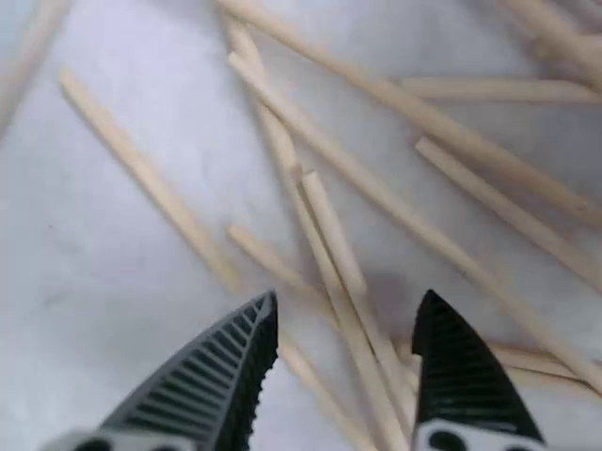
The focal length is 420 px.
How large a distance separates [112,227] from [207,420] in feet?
0.22

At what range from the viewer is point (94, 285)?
130mm

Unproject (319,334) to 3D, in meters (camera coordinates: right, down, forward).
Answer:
(0.006, 0.034, 0.132)

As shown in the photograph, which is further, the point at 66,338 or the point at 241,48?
the point at 66,338

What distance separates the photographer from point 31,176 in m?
0.12

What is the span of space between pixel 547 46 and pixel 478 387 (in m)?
0.09

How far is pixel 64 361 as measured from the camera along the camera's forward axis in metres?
0.14

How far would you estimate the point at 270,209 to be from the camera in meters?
0.12

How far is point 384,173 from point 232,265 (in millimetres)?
52

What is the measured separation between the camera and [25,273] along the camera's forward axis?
0.13 metres

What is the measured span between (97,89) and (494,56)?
0.10 metres

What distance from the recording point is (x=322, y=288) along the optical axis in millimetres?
127

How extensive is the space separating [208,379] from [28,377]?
8.6cm

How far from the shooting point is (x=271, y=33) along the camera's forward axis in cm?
11.0

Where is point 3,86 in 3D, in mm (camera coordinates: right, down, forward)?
(-82, -38, 116)

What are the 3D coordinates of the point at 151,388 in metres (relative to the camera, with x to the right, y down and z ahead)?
(-0.031, 0.034, 0.089)

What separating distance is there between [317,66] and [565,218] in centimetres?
8.1

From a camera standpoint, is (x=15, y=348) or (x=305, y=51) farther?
(x=15, y=348)

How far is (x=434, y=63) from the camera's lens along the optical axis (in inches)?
4.36

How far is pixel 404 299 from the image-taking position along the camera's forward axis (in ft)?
0.42

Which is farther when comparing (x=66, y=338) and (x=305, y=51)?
(x=66, y=338)
